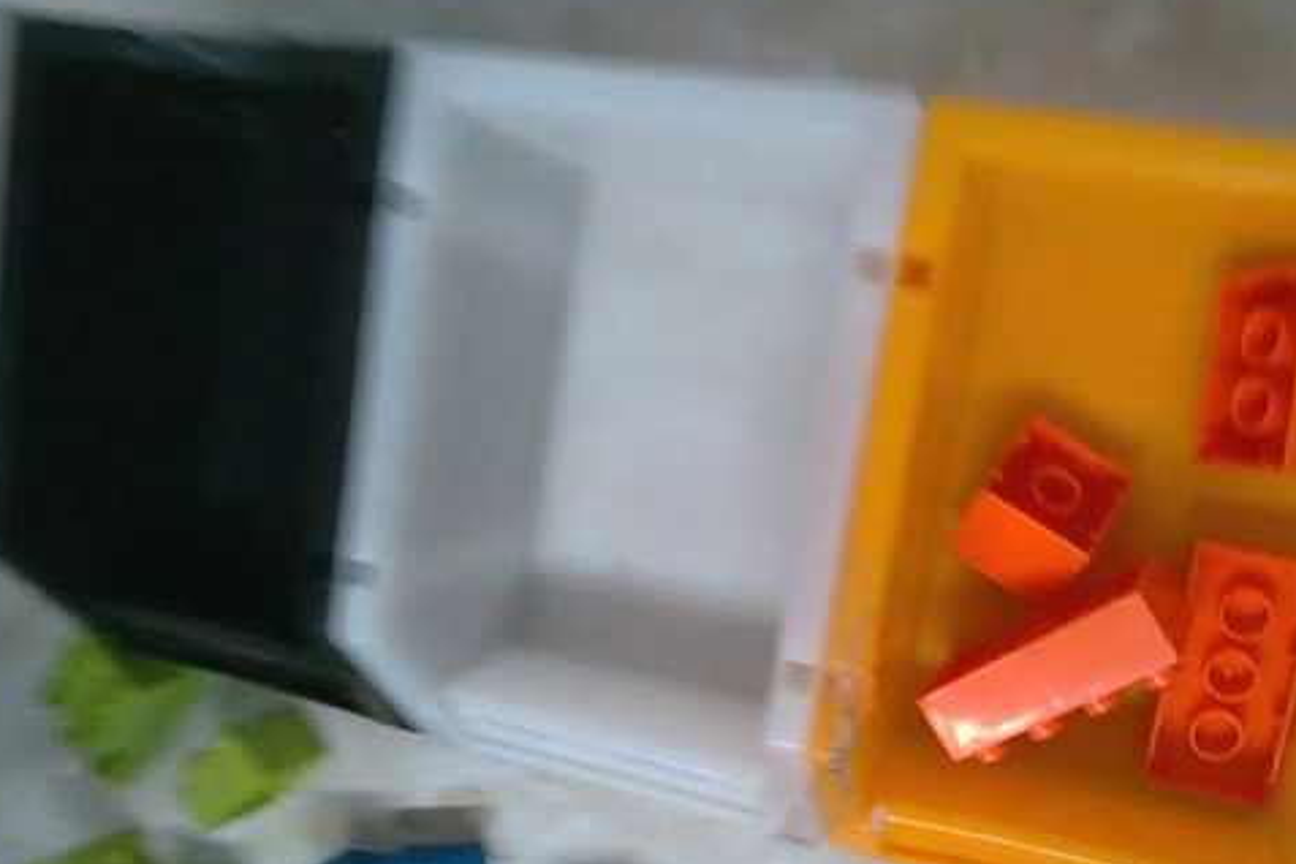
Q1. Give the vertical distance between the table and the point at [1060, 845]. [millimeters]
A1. 43 mm

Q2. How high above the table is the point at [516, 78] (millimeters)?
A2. 77 mm

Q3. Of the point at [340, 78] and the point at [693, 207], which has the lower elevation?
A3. the point at [693, 207]

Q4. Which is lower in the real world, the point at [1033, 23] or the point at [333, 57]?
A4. the point at [1033, 23]

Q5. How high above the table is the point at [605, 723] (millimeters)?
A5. 41 mm

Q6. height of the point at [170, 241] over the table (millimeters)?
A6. 26 mm

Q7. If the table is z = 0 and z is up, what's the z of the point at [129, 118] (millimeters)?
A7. 53 mm

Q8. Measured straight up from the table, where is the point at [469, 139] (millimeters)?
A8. 59 mm

